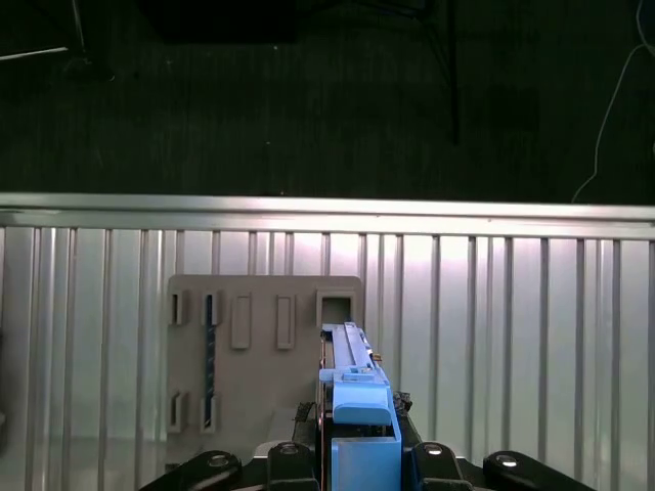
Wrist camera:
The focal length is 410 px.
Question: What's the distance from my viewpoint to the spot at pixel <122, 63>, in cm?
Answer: Roughly 126.2 cm.

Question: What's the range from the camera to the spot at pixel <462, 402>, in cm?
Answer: Around 43.7 cm.

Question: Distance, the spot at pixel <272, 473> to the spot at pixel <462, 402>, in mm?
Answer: Around 392 mm.

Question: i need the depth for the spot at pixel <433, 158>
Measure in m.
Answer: Close to 1.256 m.

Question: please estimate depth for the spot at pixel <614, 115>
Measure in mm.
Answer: I'd say 1266 mm.

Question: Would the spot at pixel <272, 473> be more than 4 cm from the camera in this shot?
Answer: yes

